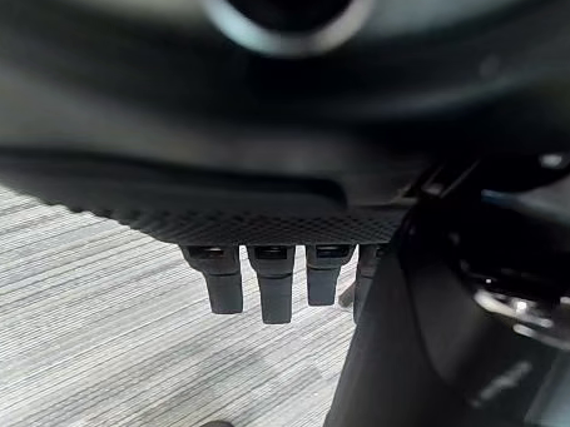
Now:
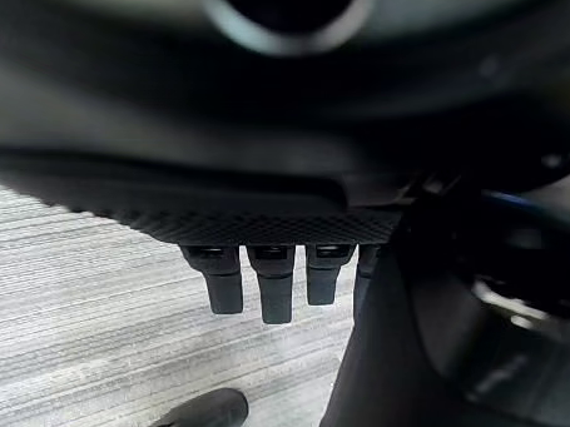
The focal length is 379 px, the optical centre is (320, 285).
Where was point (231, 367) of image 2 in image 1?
[213, 399]
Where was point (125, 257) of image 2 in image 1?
[85, 313]
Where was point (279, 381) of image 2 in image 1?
[265, 402]
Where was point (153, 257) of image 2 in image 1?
[114, 307]
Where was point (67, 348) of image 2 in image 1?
[41, 417]
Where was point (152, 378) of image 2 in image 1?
out of view
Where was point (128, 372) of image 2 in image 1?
out of view
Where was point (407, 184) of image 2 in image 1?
on the gripper
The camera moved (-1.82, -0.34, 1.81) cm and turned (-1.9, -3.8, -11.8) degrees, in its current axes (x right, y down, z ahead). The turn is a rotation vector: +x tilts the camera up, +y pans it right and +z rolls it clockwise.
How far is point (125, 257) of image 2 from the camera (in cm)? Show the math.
Match in image 1: (85, 313)
Lens distortion: small
Corrected for the turn = (85, 313) rotated by (1.9, 3.8, 11.8) degrees = (119, 255)
Shift in x = 119 − 125 = -6 px, too small to triangulate
Depth ≈ 56.8 cm
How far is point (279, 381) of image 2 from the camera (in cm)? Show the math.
Match in image 1: (265, 402)
Lens distortion: small
Corrected for the turn = (265, 402) rotated by (1.9, 3.8, 11.8) degrees = (270, 377)
Shift in x = 270 − 279 = -9 px, too small to triangulate
Depth ≈ 59.2 cm
